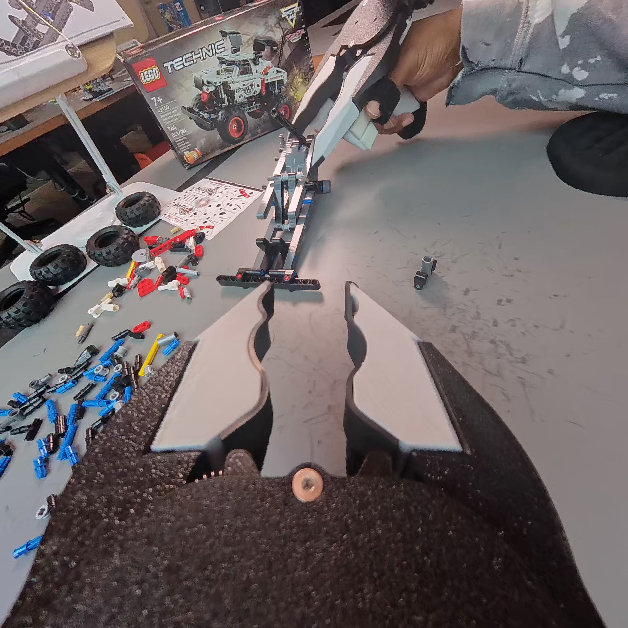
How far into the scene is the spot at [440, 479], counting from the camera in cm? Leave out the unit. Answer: 5.7
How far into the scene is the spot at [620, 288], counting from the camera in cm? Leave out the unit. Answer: 18.1
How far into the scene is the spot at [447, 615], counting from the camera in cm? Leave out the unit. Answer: 3.8
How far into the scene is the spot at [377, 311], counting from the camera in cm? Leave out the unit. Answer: 11.2
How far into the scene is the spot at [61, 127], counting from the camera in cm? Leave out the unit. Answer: 135.2
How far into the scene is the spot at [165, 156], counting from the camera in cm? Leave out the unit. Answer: 51.5
